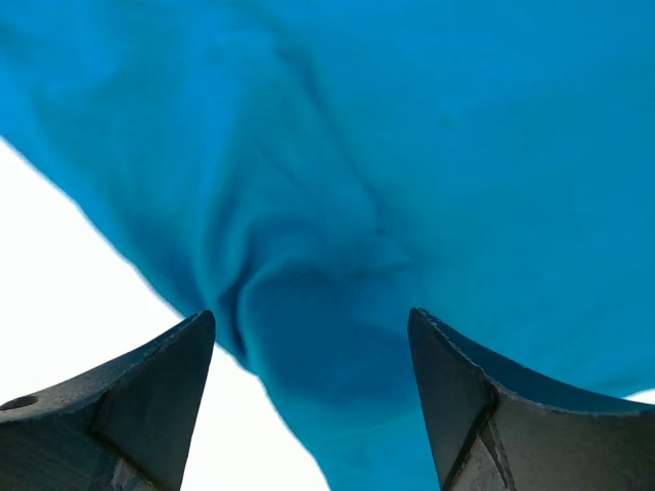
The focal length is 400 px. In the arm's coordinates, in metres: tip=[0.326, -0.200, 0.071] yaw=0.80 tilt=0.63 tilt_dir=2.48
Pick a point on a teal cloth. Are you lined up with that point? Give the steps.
Teal cloth: at (312, 169)
Spot straight below the gripper: (324, 275)
Gap right in the image ≈ -0.006 m
Gap up in the image ≈ 0.052 m
Image right, in the arm's axes = (cos(yaw), sin(yaw)) = (cos(0.80), sin(0.80)) = (0.697, 0.717)
Image up, in the arm's axes = (-sin(yaw), cos(yaw)) = (-0.717, 0.697)
Move = gap right × image right + gap up × image up = -0.006 × (0.697, 0.717) + 0.052 × (-0.717, 0.697) = (-0.041, 0.032) m
Target = tip + move = (0.326, -0.200) + (-0.041, 0.032) = (0.285, -0.168) m
Length of the move = √((-0.041)² + 0.032²) = 0.052 m
Lined up (within 0.02 m)? 0.052 ≥ 0.02, so no
